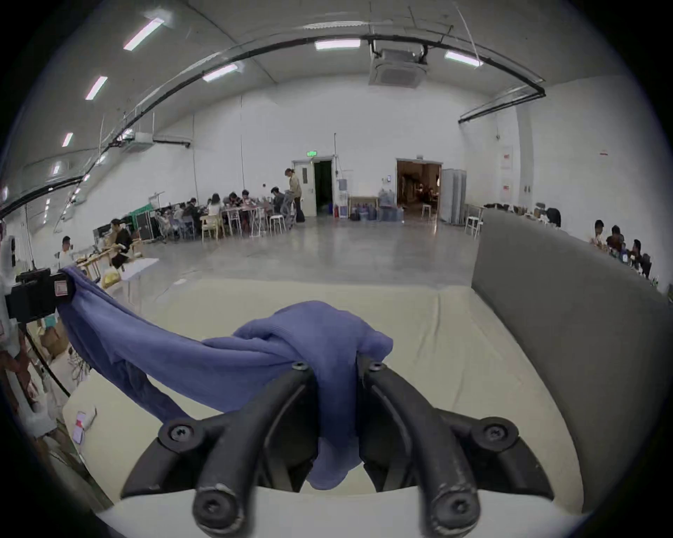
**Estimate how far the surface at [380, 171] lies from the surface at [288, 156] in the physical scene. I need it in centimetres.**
319.5 centimetres

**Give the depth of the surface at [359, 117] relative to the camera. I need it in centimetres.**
535.3 centimetres

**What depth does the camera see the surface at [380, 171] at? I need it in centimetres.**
608.2 centimetres

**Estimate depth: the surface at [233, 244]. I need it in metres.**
4.278 metres

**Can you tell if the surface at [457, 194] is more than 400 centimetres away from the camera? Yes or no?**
Yes

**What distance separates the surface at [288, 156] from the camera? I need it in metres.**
6.060 metres

